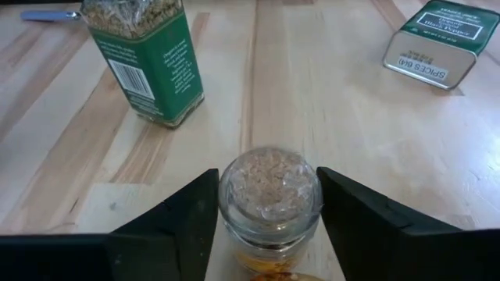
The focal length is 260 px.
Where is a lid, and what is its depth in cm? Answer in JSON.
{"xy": [269, 188], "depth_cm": 9.0}
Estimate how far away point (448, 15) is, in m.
0.212
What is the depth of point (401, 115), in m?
0.183
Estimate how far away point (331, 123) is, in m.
0.182
